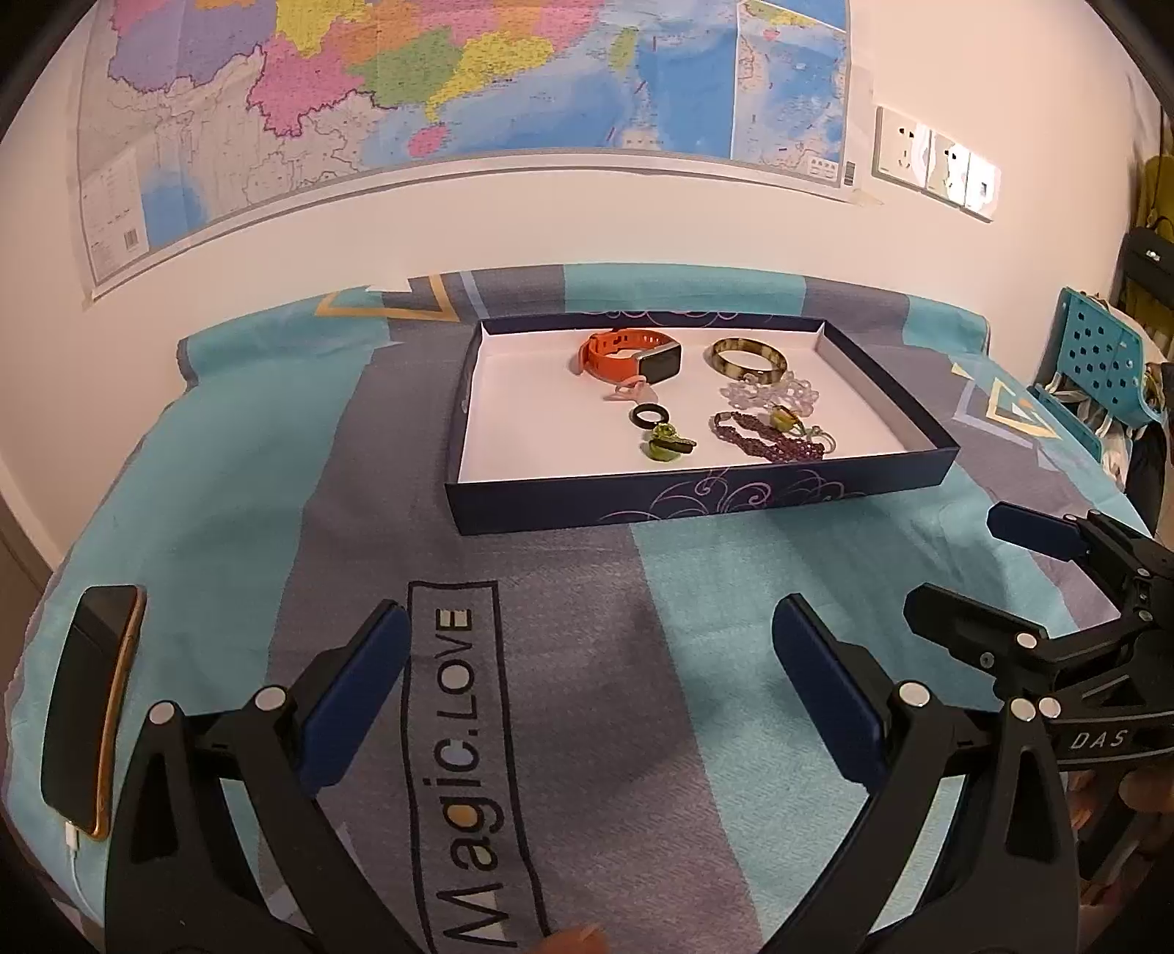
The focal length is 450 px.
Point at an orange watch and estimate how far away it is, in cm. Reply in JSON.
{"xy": [658, 359], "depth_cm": 29.0}
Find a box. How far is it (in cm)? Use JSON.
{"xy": [540, 455], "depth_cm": 24.3}
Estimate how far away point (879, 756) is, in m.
0.05
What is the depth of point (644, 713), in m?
0.14
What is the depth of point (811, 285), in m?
0.41
